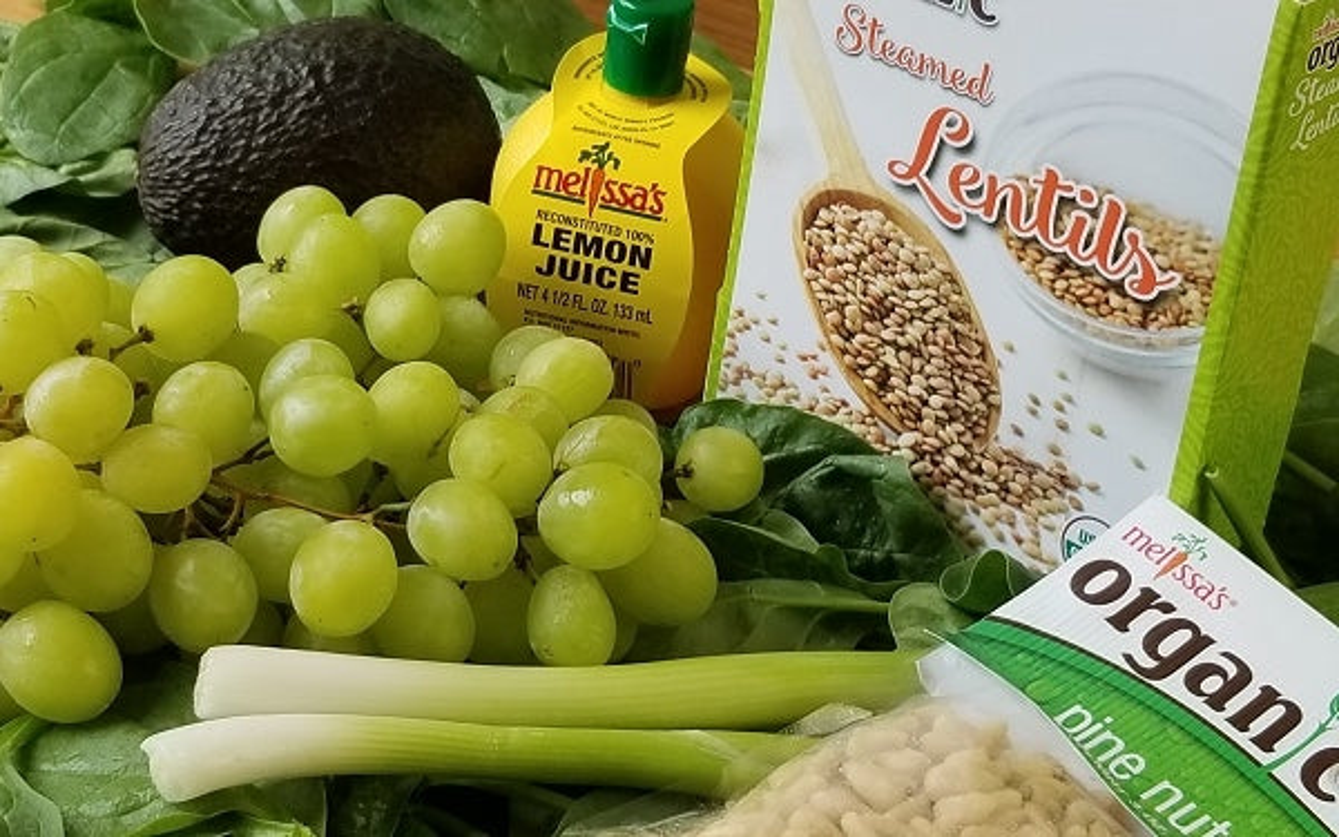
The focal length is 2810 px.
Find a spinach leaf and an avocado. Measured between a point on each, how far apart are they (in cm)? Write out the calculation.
Spinach leaf: pixel (822, 505), depth ≈ 65.5 cm
Avocado: pixel (313, 132), depth ≈ 70.7 cm
Difference across the image ≈ 15.6 cm
Depth difference = 70.7 − 65.5 = 5.2 cm
Distance = √(difference across the image² + depth difference²) = √(15.6² + 5.2²) = 16.4 cm
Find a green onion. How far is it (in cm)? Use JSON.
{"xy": [556, 686], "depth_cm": 57.5}
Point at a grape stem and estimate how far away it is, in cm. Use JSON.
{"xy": [322, 512], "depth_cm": 59.2}
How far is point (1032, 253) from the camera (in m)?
0.61
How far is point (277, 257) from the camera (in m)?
0.65
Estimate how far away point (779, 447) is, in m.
0.66
